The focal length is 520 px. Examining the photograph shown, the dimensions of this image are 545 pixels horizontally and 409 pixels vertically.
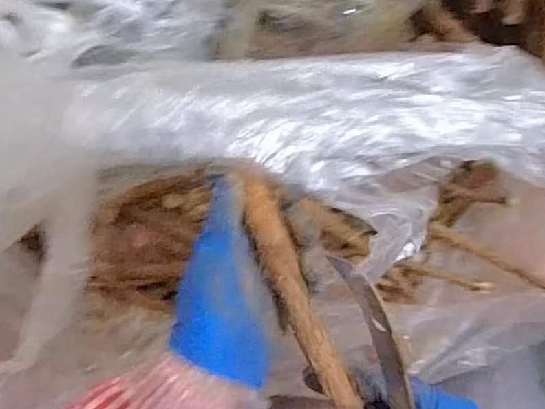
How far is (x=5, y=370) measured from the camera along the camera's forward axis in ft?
1.304

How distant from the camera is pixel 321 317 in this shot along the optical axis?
321 mm

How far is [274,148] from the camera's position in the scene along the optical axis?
24.3 cm

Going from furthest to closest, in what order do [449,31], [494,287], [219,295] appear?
[449,31] → [494,287] → [219,295]

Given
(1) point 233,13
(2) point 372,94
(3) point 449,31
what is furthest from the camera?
(3) point 449,31

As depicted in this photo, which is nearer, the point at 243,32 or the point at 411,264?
the point at 243,32

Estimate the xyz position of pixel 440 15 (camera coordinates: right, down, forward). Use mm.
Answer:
(172, -193, 519)

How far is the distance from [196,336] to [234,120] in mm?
131

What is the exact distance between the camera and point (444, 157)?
0.844 feet

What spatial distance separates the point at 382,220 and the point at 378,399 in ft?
0.429

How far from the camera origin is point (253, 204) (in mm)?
333

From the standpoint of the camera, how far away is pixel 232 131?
238 millimetres

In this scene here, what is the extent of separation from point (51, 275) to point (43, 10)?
0.179 meters

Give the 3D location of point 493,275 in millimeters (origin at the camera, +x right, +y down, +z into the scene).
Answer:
(201, 64, 466)

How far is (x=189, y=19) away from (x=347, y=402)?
27.6cm

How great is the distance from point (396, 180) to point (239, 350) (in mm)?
135

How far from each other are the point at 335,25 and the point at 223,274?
0.796ft

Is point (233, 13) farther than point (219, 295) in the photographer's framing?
Yes

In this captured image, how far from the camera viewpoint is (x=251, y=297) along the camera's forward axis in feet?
1.045

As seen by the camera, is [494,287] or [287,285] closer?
[287,285]

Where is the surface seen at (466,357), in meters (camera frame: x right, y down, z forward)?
(0.172, 0.135, 0.458)

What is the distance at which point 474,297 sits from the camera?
1.532 ft

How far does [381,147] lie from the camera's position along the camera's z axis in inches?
9.86
